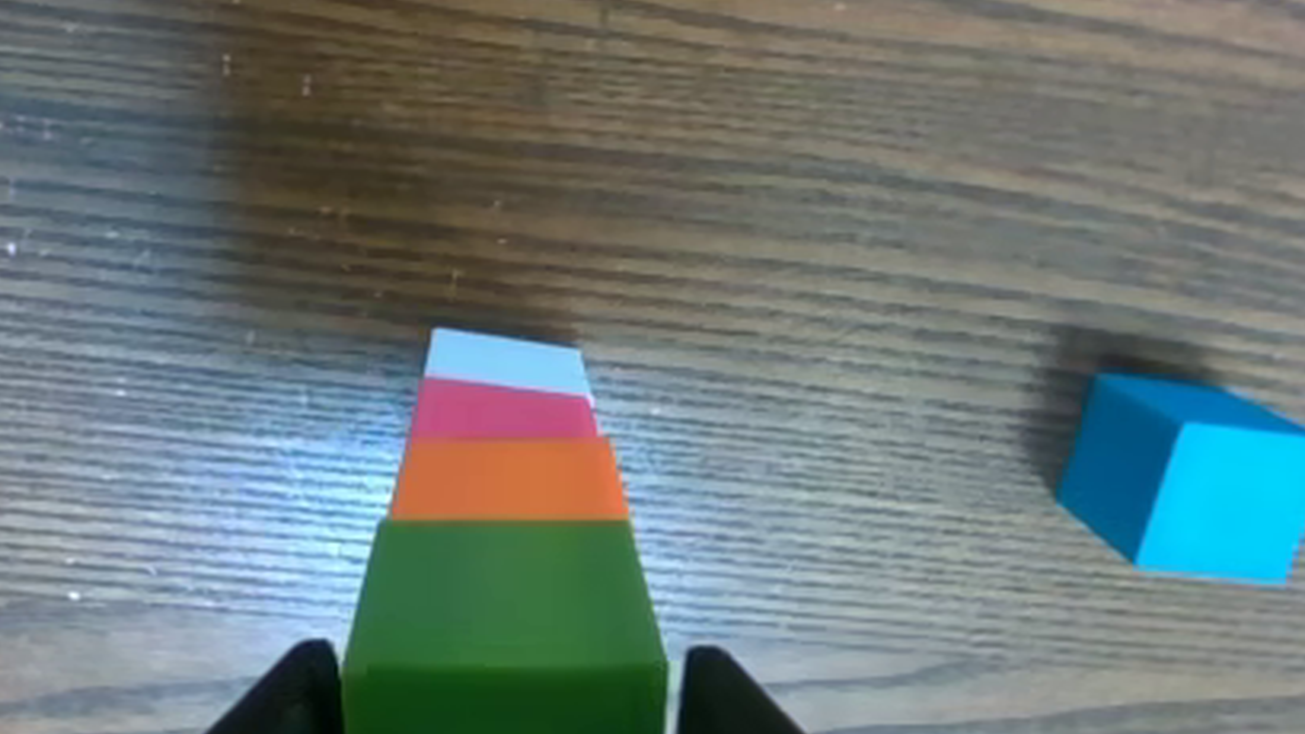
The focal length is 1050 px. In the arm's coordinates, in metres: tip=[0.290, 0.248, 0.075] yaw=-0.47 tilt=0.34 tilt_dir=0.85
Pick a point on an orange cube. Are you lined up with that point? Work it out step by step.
Orange cube: at (505, 483)
Where the gripper would land: (525, 687)
Offset right in the picture ≈ -0.001 m
Offset up in the picture ≈ 0.012 m
Picture right, in the arm's axes = (cos(yaw), sin(yaw)) = (cos(-0.47), sin(-0.47)) = (0.892, -0.453)
Picture up, in the arm's axes = (-sin(yaw), cos(yaw)) = (0.453, 0.892)
Move = offset right * picture right + offset up * picture up = -0.001 * (0.892, -0.453) + 0.012 * (0.453, 0.892) = (0.005, 0.011) m
Target = tip + move = (0.290, 0.248) + (0.005, 0.011) = (0.295, 0.259) m
Distance to move = sqrt(0.005^2 + 0.011^2) = 0.012 m
Lined up (within 0.02 m)? 0.012 < 0.02, so yes
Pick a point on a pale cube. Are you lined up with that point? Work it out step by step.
Pale cube: at (505, 365)
Where the gripper would land: (525, 687)
Offset right in the picture ≈ -0.001 m
Offset up in the picture ≈ 0.012 m
Picture right, in the arm's axes = (cos(yaw), sin(yaw)) = (cos(-0.47), sin(-0.47)) = (0.892, -0.453)
Picture up, in the arm's axes = (-sin(yaw), cos(yaw)) = (0.453, 0.892)
Move = offset right * picture right + offset up * picture up = -0.001 * (0.892, -0.453) + 0.012 * (0.453, 0.892) = (0.005, 0.011) m
Target = tip + move = (0.290, 0.248) + (0.005, 0.011) = (0.295, 0.259) m
Distance to move = sqrt(0.005^2 + 0.011^2) = 0.012 m
Lined up (within 0.02 m)? 0.012 < 0.02, so yes
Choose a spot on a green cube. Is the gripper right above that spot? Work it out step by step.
Green cube: at (496, 703)
Where the gripper would land: (525, 687)
Offset right in the picture ≈ -0.003 m
Offset up in the picture ≈ 0.005 m
Picture right, in the arm's axes = (cos(yaw), sin(yaw)) = (cos(-0.47), sin(-0.47)) = (0.892, -0.453)
Picture up, in the arm's axes = (-sin(yaw), cos(yaw)) = (0.453, 0.892)
Move = offset right * picture right + offset up * picture up = -0.003 * (0.892, -0.453) + 0.005 * (0.453, 0.892) = (0.000, 0.006) m
Target = tip + move = (0.290, 0.248) + (0.000, 0.006) = (0.290, 0.254) m
Distance to move = sqrt(0.000^2 + 0.006^2) = 0.006 m
Lined up (within 0.02 m)? 0.006 < 0.02, so yes
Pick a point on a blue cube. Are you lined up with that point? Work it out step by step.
Blue cube: at (1194, 470)
Where the gripper would land: (525, 687)
Offset right in the picture ≈ 0.106 m
Offset up in the picture ≈ -0.006 m (measured parallel to the ground, though from here the point appears above the landing spot)
Picture right, in the arm's axes = (cos(yaw), sin(yaw)) = (cos(-0.47), sin(-0.47)) = (0.892, -0.453)
Picture up, in the arm's axes = (-sin(yaw), cos(yaw)) = (0.453, 0.892)
Move = offset right * picture right + offset up * picture up = 0.106 * (0.892, -0.453) + (-0.006) * (0.453, 0.892) = (0.092, -0.053) m
Target = tip + move = (0.290, 0.248) + (0.092, -0.053) = (0.382, 0.195) m
Distance to move = sqrt(0.092^2 + (-0.053)^2) = 0.106 m
Lined up (within 0.02 m)? 0.106 >= 0.02, so no
